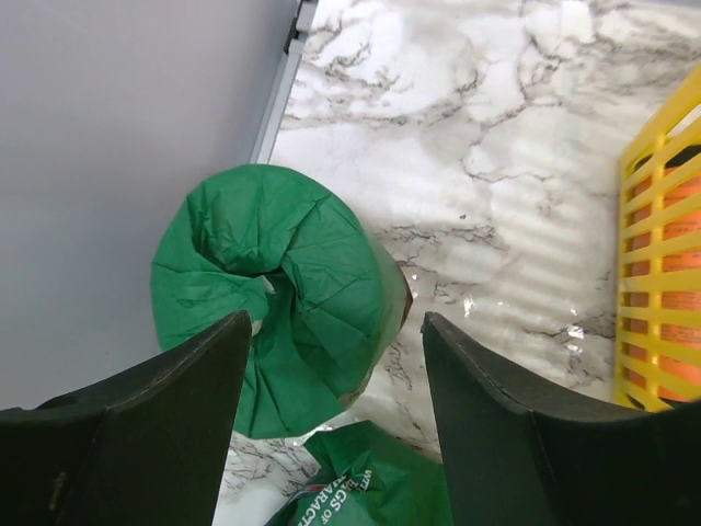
Measured from the gripper fingertips, where does the marble sit? Use centimeters and the camera axes x right, y down, z forward, and give x, y, z.
(8.4, -11.3, 13.3)

